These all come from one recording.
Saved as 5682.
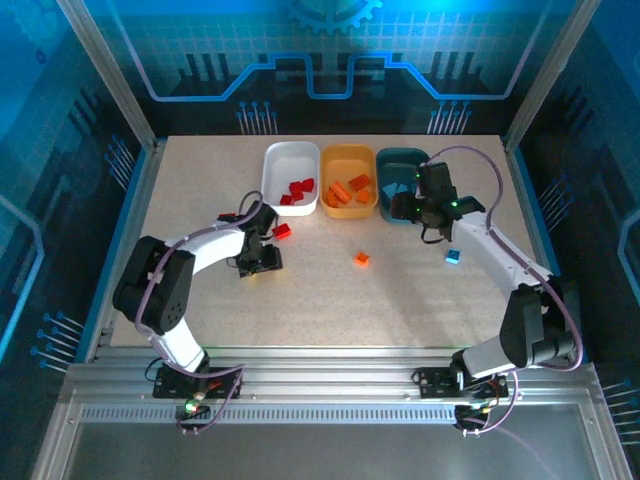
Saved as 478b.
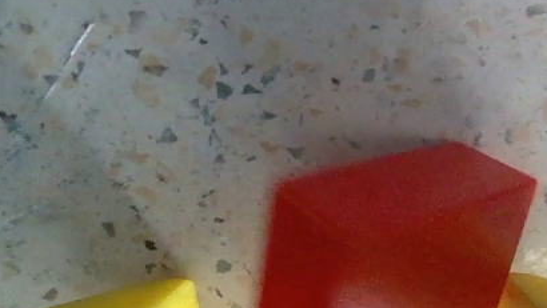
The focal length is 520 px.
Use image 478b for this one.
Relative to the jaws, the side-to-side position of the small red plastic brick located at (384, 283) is 0.005 m to the right.
